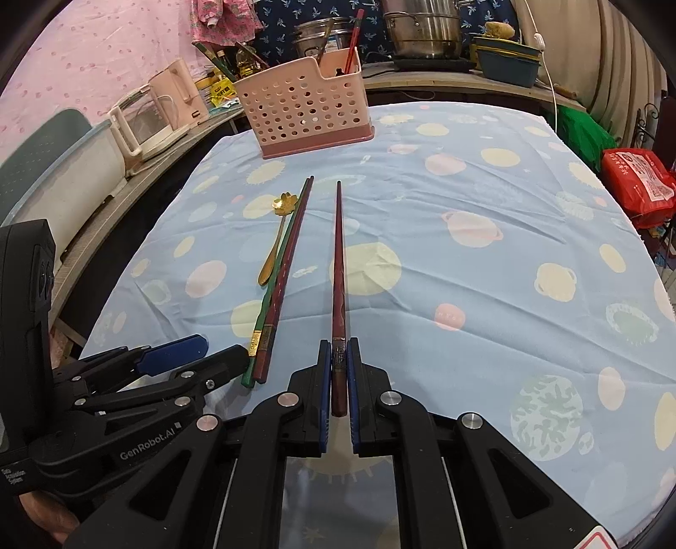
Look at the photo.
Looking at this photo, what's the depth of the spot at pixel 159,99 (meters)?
0.486 meters.

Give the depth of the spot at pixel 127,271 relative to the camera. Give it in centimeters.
29.2 centimeters.

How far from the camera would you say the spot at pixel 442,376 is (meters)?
0.131 meters.

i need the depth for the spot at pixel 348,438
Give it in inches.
4.8 inches.

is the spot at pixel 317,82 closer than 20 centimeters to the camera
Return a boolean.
False

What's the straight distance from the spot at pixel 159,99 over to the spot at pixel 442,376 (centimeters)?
91.4 centimeters.

